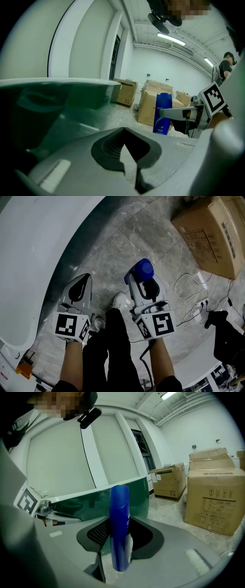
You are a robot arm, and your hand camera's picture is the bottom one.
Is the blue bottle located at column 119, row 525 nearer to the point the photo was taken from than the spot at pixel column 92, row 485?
Yes.
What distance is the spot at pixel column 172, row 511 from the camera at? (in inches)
Roughly 21.7 inches.
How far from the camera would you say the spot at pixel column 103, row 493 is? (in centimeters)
Roughly 27.0 centimeters.
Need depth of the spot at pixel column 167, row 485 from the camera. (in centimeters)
Roughly 73.9 centimeters.
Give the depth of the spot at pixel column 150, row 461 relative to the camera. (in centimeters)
Roughly 166.5 centimeters.
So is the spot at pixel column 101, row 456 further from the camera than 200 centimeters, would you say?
No.
